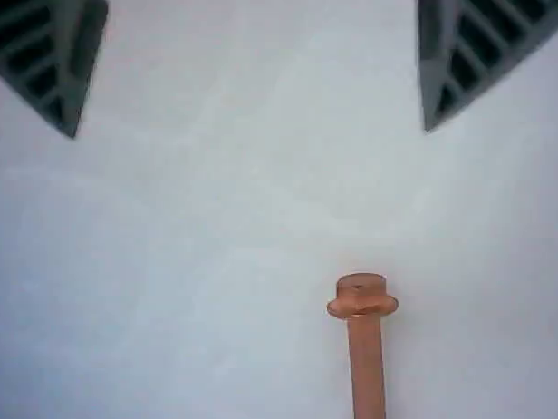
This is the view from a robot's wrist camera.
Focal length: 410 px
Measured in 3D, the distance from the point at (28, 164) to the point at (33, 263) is 0.07 metres.
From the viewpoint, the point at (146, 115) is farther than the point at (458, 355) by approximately 0.04 metres.
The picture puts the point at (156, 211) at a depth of 0.30 metres.
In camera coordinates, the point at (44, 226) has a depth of 0.30 metres.
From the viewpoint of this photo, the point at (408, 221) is 0.29 metres away.
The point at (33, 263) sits 0.29 metres from the camera.
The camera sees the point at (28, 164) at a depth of 0.31 metres.
